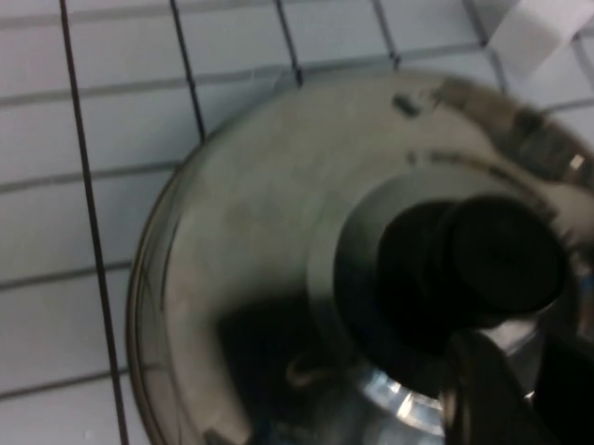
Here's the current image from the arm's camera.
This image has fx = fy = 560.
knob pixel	x=503, y=255
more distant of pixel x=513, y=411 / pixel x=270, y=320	Pixel x=270, y=320
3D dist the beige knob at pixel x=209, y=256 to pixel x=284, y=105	Not in this picture
